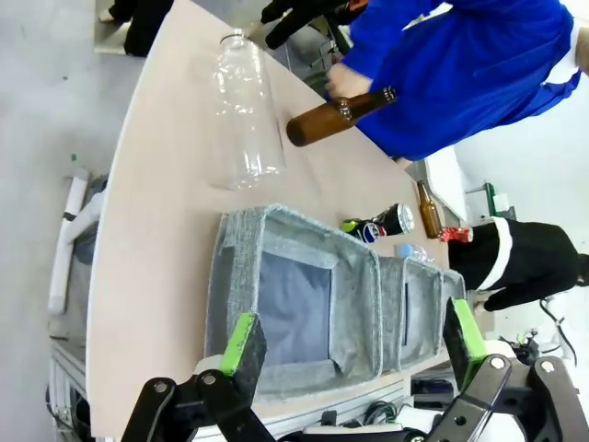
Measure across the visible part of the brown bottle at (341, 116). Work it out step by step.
Actual size ≈ 4.9 cm
Edge pixels: (335, 99), (346, 128)
Size in pixels = √((346 − 335)² + (128 − 99)²) = 31 px
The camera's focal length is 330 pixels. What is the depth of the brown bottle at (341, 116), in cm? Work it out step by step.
Depth = focal length × actual size ÷ size in pixels = 330 × 4.9 ÷ 31 = 52.2 cm
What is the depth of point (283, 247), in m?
0.486
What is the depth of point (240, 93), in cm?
41.8
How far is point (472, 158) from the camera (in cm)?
239.4
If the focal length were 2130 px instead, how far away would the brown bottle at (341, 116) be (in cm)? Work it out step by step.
Depth = focal length × actual size ÷ size in pixels = 2130 × 4.9 ÷ 31 = 336.7 cm
